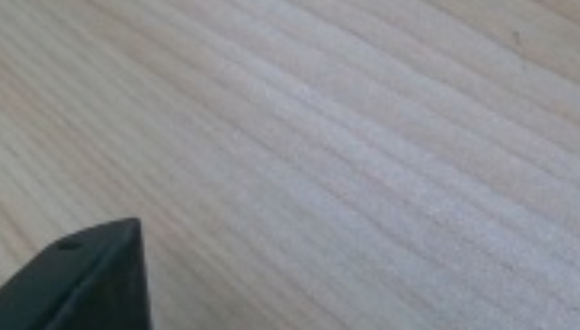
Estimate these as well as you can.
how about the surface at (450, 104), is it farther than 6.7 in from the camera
No.

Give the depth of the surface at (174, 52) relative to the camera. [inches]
Approximately 5.3 in.

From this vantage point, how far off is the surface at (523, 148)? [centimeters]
I'd say 11.8 cm.

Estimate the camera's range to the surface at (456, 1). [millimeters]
Approximately 137 mm.

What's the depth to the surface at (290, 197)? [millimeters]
About 117 mm from the camera.

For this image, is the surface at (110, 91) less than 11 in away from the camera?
Yes.

